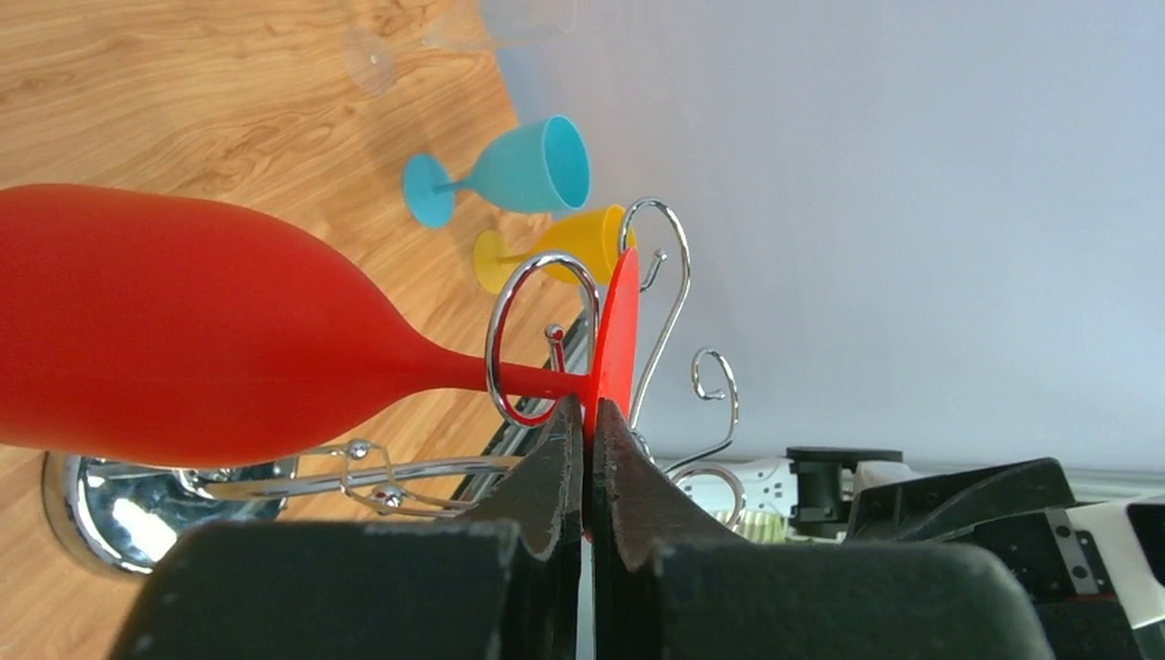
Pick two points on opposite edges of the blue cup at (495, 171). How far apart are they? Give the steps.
Physical size ≈ 18.4 cm
Edges: (404, 183), (588, 160)
Size in the image = √((588 − 404)² + (183 − 160)²) = 185 px
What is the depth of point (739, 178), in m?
0.740
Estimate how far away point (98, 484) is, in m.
0.332
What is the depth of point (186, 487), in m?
0.372
